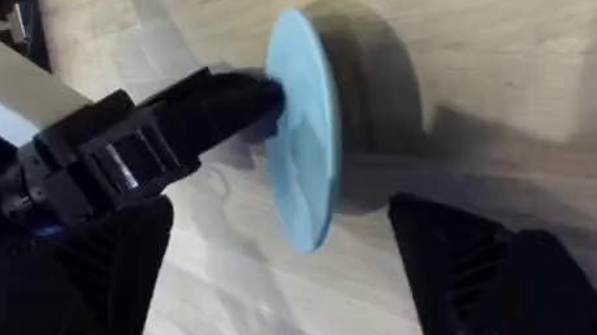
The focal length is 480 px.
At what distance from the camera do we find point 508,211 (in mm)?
194

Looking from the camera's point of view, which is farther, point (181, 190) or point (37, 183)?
point (181, 190)

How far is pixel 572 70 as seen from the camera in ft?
0.528

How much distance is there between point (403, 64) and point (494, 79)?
0.040 meters

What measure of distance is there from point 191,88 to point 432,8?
138mm

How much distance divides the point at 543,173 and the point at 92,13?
40.4 cm

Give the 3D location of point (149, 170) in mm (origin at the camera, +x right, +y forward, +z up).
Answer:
(-74, 236, -2)

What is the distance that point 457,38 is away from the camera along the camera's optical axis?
186 mm

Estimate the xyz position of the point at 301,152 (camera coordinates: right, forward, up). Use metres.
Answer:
(0.001, 0.233, 0.007)

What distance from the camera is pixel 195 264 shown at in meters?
0.445

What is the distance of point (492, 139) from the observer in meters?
0.189

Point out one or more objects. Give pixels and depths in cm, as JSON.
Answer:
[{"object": "plate", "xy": [305, 111], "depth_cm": 22.1}]

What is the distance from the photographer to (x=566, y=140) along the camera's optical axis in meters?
0.169

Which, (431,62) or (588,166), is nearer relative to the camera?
(588,166)

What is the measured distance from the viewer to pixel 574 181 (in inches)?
6.77

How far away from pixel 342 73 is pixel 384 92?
2.5 centimetres

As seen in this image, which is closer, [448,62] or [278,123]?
[448,62]

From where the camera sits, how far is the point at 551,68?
166 millimetres
